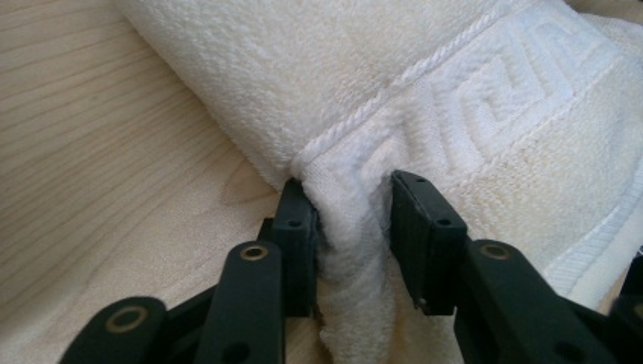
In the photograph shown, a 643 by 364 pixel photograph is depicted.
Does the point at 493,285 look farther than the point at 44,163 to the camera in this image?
No

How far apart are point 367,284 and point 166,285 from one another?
2.35 inches

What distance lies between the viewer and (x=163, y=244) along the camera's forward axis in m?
0.10

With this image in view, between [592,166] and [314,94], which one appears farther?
[592,166]

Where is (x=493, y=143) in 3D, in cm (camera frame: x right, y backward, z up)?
(5.5, -10.6, 1.3)

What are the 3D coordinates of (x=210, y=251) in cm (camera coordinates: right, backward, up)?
(-3.6, -10.5, -2.2)

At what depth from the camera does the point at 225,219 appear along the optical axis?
0.11 metres

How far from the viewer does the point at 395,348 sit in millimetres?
86

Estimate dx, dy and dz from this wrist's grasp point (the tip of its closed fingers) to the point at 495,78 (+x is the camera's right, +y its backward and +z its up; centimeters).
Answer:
(5.2, -0.3, 4.4)

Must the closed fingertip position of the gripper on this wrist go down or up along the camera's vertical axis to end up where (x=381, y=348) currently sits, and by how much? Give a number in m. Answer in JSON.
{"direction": "down", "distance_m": 0.036}

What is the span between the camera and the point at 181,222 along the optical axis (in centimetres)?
10.6

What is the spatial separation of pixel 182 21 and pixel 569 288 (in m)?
0.14

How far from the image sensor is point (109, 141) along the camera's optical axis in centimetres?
11.2

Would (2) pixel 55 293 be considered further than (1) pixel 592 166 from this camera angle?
No

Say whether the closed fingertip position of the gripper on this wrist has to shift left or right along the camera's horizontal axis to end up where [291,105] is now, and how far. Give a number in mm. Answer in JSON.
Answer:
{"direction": "left", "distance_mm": 18}

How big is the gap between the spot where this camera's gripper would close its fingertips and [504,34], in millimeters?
87

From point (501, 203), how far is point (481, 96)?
38 mm

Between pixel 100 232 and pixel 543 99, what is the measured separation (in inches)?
6.08

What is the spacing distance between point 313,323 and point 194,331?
35mm

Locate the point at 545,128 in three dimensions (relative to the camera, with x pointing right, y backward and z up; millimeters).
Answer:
(76, -112, 19)

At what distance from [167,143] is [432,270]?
0.10 m

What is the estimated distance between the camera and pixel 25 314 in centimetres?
8.7

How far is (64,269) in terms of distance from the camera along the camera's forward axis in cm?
9.3

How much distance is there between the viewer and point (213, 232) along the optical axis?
0.11m

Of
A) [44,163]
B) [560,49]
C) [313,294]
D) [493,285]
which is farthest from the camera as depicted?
[560,49]

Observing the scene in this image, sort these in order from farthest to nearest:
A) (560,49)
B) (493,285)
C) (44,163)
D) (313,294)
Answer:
(560,49)
(44,163)
(313,294)
(493,285)

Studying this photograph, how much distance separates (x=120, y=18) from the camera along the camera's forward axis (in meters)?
0.13
